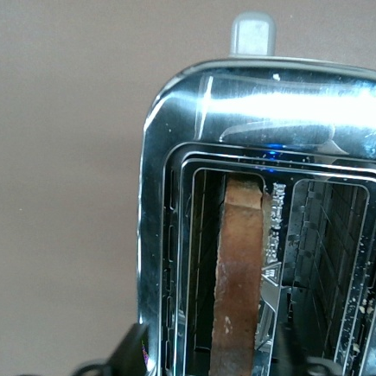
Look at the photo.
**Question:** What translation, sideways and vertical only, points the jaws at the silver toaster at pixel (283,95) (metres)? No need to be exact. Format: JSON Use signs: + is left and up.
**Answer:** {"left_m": -0.03, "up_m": 0.12}

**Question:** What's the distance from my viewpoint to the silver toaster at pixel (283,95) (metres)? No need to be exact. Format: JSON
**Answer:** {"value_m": 0.15}

